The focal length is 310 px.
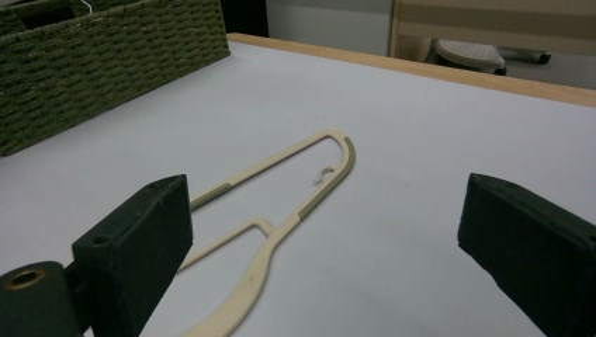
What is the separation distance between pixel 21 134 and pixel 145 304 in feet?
1.399

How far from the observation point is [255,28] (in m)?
1.448

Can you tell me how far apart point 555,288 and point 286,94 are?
0.386 metres

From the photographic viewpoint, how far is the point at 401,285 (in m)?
0.199

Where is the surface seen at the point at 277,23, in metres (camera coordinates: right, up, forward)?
(-0.111, 0.850, 1.765)

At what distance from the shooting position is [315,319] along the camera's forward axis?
0.615 feet

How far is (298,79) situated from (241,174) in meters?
0.224

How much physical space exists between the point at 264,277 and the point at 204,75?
1.305ft

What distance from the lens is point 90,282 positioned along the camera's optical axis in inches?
2.37

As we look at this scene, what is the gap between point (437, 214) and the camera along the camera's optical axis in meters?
0.241

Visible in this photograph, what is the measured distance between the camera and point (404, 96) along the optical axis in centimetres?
38.9

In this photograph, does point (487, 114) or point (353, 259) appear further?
point (487, 114)

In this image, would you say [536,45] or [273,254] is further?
[536,45]

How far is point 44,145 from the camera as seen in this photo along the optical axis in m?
0.377

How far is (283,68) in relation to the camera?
497 mm

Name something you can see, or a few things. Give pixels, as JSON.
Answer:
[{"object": "flat hanger", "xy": [321, 194]}]

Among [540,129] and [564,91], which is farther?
[564,91]

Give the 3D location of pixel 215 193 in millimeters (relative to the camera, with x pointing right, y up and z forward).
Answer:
(-73, -21, 276)
